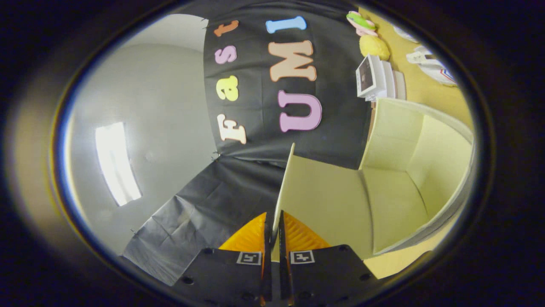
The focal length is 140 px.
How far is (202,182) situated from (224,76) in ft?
3.498

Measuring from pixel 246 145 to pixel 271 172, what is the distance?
1.271 feet

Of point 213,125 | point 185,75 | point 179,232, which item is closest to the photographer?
point 179,232

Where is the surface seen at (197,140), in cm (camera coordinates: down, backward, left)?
(-21.9, -128.0, 80.9)

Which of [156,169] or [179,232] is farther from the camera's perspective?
[156,169]

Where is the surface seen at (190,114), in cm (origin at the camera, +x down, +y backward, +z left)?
(-49.5, -109.9, 82.6)

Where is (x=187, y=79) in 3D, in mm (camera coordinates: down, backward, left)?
(-847, -898, 830)

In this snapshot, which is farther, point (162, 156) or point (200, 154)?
point (200, 154)

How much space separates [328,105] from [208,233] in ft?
4.033

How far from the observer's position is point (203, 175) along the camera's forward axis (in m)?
1.160

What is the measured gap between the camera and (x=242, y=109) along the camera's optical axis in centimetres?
107.6

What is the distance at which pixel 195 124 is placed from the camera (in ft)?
3.919

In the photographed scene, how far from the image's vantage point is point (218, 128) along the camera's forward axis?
50.89 inches

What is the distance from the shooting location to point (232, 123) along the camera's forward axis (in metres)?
1.196

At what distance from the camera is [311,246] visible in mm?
78

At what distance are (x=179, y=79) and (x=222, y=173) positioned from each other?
1115 millimetres

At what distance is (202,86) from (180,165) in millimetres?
935

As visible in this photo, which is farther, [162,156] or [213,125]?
[213,125]

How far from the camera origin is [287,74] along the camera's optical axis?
31.23 inches

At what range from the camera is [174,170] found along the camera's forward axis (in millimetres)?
1132

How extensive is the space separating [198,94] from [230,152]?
78.7cm

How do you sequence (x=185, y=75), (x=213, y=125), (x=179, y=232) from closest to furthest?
1. (x=179, y=232)
2. (x=185, y=75)
3. (x=213, y=125)

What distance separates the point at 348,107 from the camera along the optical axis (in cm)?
79.0
